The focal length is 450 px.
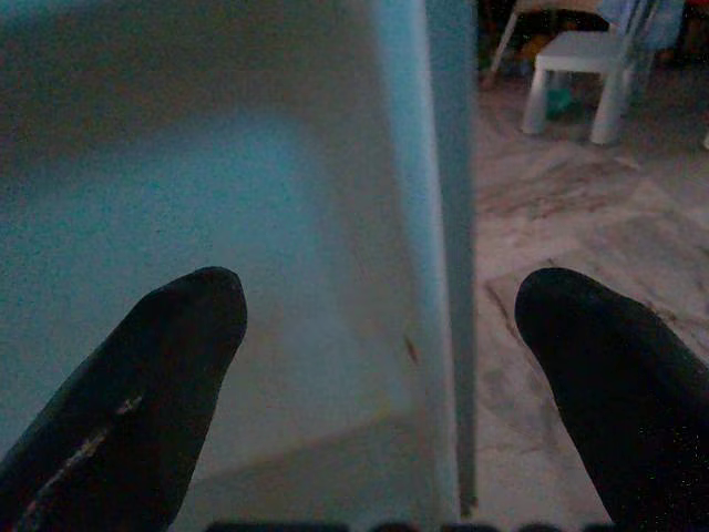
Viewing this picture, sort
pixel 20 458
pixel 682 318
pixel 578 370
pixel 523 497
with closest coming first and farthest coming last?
pixel 20 458 < pixel 578 370 < pixel 523 497 < pixel 682 318

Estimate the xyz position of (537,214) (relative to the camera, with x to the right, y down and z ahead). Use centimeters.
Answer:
(49.9, -14.3, 125.4)

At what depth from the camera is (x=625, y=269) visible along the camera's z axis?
1053mm

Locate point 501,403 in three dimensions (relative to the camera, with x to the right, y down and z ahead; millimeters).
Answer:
(280, 269, 884)

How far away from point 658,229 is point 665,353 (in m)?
1.29

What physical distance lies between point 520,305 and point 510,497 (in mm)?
797

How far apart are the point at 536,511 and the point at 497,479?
0.07m

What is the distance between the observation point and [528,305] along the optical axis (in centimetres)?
10.2

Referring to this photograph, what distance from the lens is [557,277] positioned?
96mm

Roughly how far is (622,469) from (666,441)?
1.2 centimetres

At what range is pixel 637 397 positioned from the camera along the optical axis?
2.58 inches

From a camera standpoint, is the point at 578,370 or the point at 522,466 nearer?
the point at 578,370

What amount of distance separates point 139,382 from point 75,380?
0.01 m

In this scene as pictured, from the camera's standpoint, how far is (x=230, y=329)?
0.320ft

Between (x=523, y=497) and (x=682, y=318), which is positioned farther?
(x=682, y=318)

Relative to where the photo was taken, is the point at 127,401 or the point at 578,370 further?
the point at 578,370

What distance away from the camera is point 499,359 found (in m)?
0.94

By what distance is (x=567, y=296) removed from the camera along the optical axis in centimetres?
8.7

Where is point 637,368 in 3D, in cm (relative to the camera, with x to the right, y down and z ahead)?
(4.1, 1.5, 6.6)

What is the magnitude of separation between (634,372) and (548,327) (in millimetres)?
26

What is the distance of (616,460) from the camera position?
0.07m

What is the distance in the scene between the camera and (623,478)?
6.9 cm

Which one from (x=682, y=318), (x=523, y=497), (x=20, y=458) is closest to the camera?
(x=20, y=458)
